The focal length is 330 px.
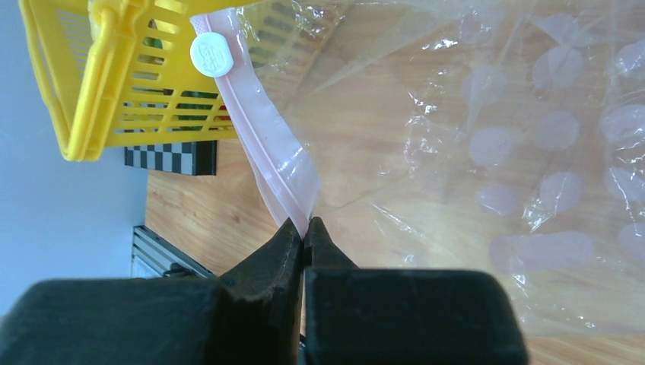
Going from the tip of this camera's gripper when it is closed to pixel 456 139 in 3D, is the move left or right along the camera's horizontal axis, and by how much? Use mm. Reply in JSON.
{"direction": "right", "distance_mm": 135}

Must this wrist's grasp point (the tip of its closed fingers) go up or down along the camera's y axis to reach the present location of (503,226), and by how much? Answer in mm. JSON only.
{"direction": "down", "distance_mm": 23}

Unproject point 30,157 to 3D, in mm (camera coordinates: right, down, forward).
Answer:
(-560, -44, 626)

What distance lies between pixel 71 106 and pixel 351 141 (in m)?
0.290

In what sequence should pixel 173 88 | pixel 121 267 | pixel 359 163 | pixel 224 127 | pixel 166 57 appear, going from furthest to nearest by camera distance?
pixel 121 267
pixel 224 127
pixel 359 163
pixel 173 88
pixel 166 57

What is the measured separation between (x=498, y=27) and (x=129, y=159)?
2.413 ft

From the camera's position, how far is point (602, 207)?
0.796 feet

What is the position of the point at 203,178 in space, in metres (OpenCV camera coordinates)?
(-0.210, -0.004, 0.593)

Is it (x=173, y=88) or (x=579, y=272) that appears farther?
(x=173, y=88)

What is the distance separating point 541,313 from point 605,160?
0.131m

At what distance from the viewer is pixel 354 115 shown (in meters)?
0.367

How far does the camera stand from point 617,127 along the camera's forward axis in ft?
0.774

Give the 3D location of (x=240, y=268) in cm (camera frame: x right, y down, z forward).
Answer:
(-2.1, 2.3, 8.6)

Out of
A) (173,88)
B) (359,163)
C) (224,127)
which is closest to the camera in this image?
(173,88)

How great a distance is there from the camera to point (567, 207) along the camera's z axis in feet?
0.840

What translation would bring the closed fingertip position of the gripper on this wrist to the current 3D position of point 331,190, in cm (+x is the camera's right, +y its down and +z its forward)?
(2.0, -0.7, 23.4)

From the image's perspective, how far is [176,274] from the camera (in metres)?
0.649

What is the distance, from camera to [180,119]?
347 millimetres

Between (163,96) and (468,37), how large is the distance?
11.39 inches

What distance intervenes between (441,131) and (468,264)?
128mm

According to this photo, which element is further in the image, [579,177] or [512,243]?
[512,243]

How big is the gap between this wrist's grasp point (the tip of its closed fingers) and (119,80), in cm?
21.3

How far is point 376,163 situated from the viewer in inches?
13.91

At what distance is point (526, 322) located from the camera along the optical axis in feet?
0.896

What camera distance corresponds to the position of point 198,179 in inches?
23.86

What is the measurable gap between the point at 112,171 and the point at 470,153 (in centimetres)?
75.3

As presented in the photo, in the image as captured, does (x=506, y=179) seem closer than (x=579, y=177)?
No
